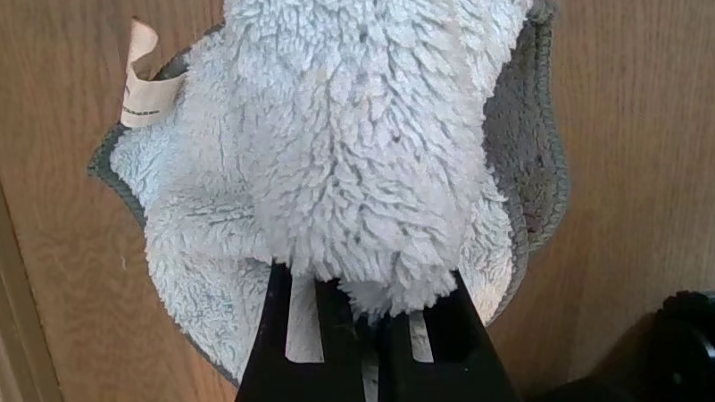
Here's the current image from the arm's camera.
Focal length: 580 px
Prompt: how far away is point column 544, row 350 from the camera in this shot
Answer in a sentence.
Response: Relative to the camera, point column 544, row 350 sits at a depth of 52 cm.

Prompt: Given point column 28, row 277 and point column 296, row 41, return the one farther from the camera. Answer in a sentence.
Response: Between point column 28, row 277 and point column 296, row 41, the greater distance from the camera belongs to point column 28, row 277.

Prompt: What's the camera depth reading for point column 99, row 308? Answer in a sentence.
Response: In this image, the depth of point column 99, row 308 is roughly 48 cm.

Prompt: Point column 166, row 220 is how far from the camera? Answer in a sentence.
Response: The depth of point column 166, row 220 is 13 cm.

